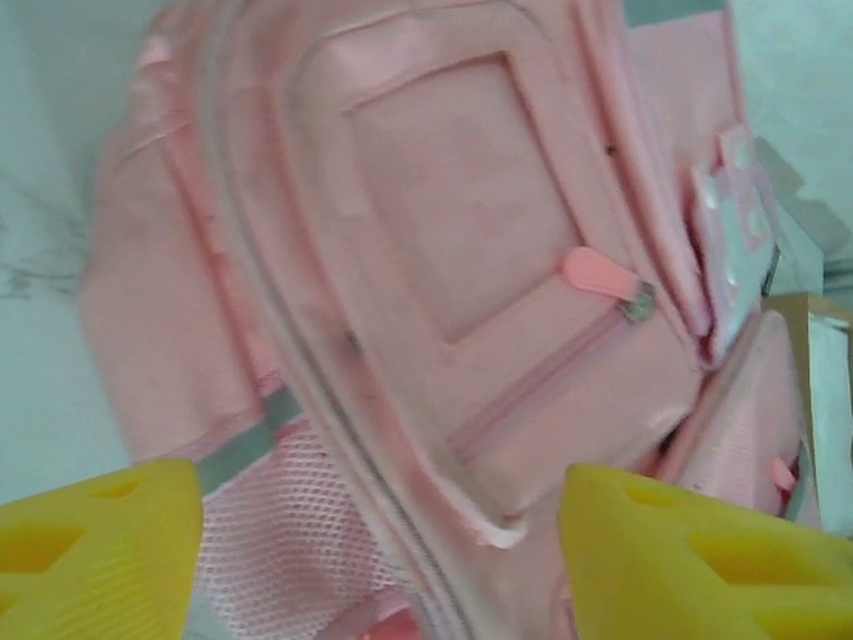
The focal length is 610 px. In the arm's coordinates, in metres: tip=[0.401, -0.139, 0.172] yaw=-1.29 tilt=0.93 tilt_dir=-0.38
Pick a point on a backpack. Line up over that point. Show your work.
Backpack: pixel (470, 215)
Where the gripper would land: (105, 442)
Gap right in the image ~ 0.077 m
Gap up in the image ~ 0.076 m
Image right, in the arm's axes = (cos(yaw), sin(yaw)) = (cos(-1.29), sin(-1.29)) = (0.277, -0.961)
Image up, in the arm's axes = (-sin(yaw), cos(yaw)) = (0.961, 0.277)
Move = gap right * image right + gap up * image up = 0.077 * (0.277, -0.961) + 0.076 * (0.961, 0.277) = (0.094, -0.053) m
Goal = tip + move = (0.401, -0.139) + (0.094, -0.053) = (0.495, -0.192) m
Distance to move = sqrt(0.094**2 + (-0.053)**2) = 0.108 m
Already lined up (within 0.02 m)? 0.108 >= 0.02, so no
